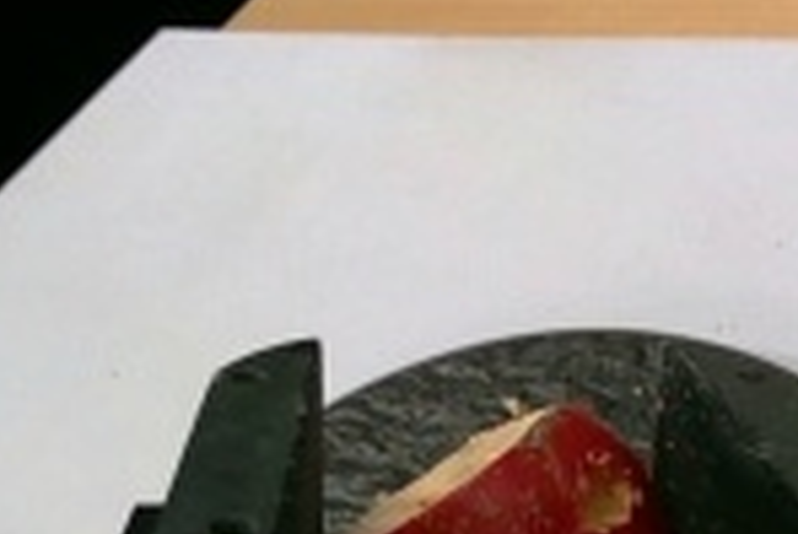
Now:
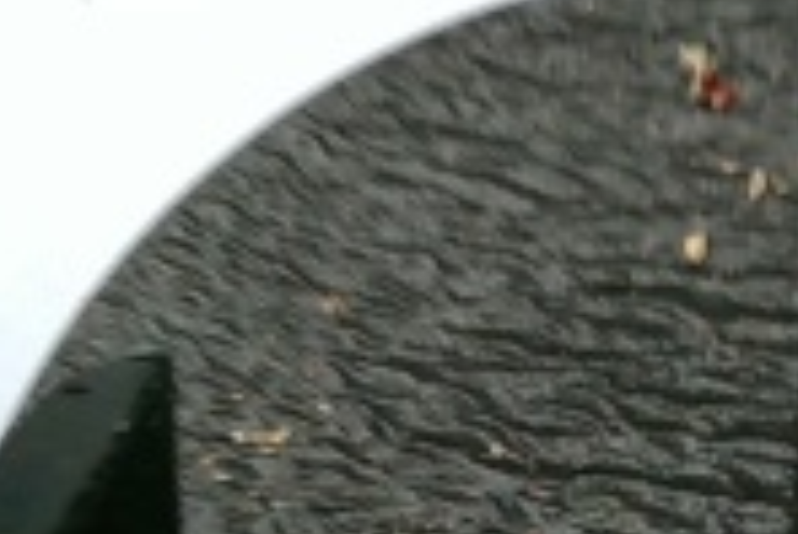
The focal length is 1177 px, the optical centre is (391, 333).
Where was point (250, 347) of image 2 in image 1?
out of view
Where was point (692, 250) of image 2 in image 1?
out of view
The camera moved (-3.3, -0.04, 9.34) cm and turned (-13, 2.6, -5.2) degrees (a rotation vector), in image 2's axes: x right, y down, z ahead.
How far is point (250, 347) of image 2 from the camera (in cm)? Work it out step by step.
Same point in image 1: out of view, so can't triangulate
Estimated depth ≈ 20.2 cm
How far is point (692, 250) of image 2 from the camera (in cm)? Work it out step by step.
Same point in image 1: out of view, so can't triangulate
Estimated depth ≈ 18.4 cm
